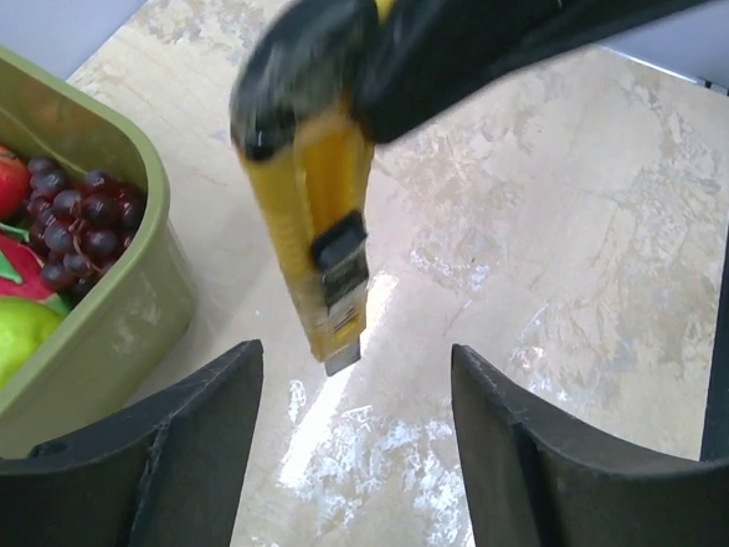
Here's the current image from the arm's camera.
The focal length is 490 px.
Measured from the camera, the farther of the point at (425, 19) and the point at (502, 221) is the point at (502, 221).
From the point at (502, 221) to the point at (333, 110) it is 43 centimeters.
Along the camera's viewing axis, the point at (333, 110) is 7 centimeters out.
The point at (380, 185) sits 49 centimeters from the camera.
The vector from the point at (655, 545) to the point at (380, 185) has a length of 45 centimeters.
Along the camera's viewing axis, the point at (335, 25) is 7 centimeters out.
Between the point at (335, 25) and the point at (715, 195), the distance is 59 centimeters.
